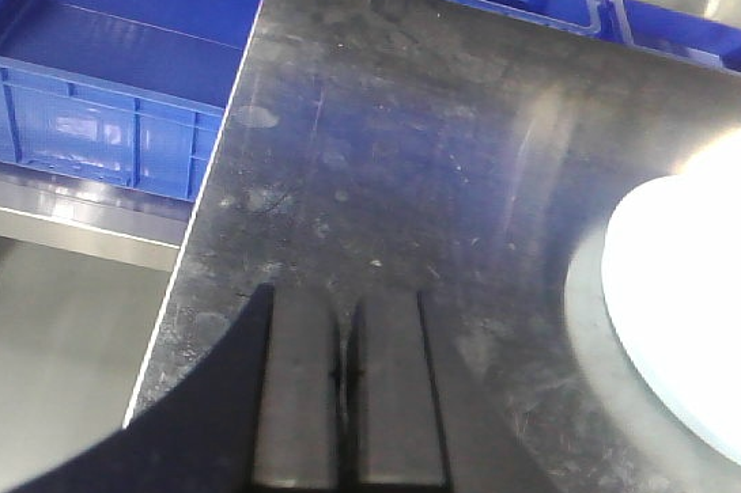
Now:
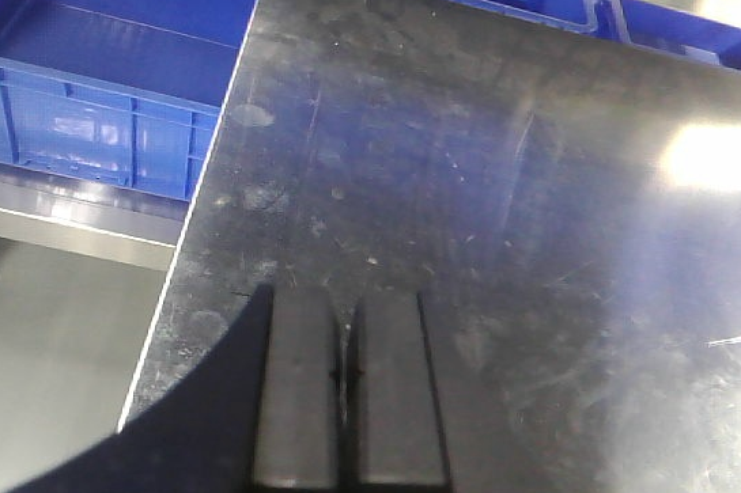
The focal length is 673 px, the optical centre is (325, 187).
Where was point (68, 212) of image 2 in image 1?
[70, 212]
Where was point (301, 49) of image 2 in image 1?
[305, 50]
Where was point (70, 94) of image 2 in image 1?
[73, 94]
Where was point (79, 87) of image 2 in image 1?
[82, 87]
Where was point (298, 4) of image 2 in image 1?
[302, 5]
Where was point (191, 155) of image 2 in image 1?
[193, 155]
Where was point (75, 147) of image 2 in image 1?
[78, 147]
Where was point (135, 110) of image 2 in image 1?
[138, 110]
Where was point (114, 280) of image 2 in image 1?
[116, 280]
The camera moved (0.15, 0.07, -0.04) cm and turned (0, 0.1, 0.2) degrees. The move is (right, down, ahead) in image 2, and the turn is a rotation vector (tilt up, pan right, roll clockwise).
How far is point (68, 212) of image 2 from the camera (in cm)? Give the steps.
Match in image 1: (70, 212)
Lens distortion: small
Corrected for the turn = (70, 212) rotated by (0, -0.1, -0.2) degrees = (69, 213)
Disparity in x = 69 − 68 = 1 px, too small to triangulate
Depth ≈ 78.1 cm
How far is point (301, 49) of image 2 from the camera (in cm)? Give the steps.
Match in image 1: (305, 50)
Lens distortion: small
Corrected for the turn = (305, 50) rotated by (0, -0.1, -0.2) degrees = (303, 50)
Disparity in x = 303 − 301 = 2 px, too small to triangulate
Depth ≈ 43.6 cm
